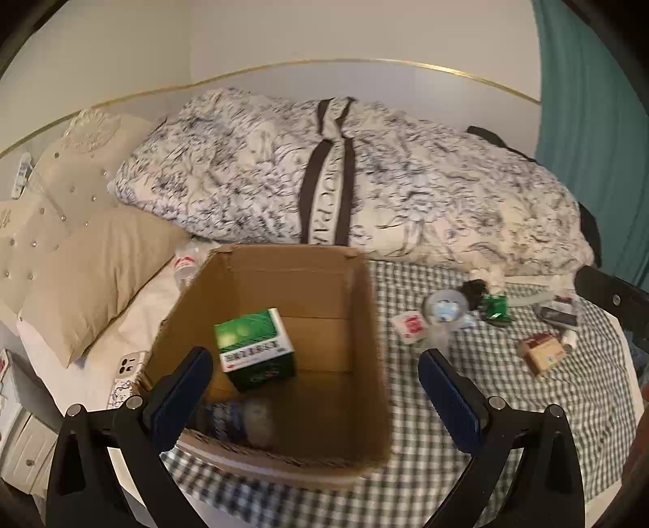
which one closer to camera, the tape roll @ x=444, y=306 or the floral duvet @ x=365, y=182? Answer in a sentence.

The nearer to the camera, of the tape roll @ x=444, y=306 and the floral duvet @ x=365, y=182, is the tape roll.

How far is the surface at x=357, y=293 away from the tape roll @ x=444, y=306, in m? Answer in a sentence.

From the surface at x=357, y=293 to the tape roll @ x=444, y=306 it is 0.201m.

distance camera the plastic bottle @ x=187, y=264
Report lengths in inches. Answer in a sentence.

The camera sees the plastic bottle @ x=187, y=264 at a depth of 19.5in.

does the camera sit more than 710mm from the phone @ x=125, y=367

No

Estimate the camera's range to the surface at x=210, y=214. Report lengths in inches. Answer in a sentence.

The surface at x=210, y=214 is at a depth of 22.4in.

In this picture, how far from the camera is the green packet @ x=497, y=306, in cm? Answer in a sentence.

The distance between the lens and the green packet @ x=497, y=306 is 39.7cm.

